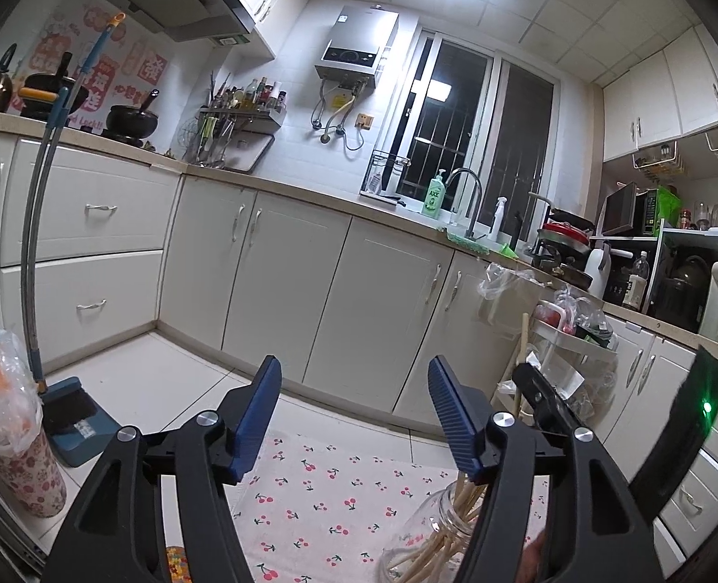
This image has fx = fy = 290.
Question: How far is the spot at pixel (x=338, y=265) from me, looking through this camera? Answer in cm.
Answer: 101.8

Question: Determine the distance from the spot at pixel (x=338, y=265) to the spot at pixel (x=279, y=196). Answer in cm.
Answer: 33.1

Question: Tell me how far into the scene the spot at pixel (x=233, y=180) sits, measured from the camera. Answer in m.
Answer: 0.996

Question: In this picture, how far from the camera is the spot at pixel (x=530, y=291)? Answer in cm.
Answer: 83.4

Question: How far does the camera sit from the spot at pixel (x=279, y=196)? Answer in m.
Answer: 0.996

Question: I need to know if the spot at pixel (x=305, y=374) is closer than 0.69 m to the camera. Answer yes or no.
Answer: no

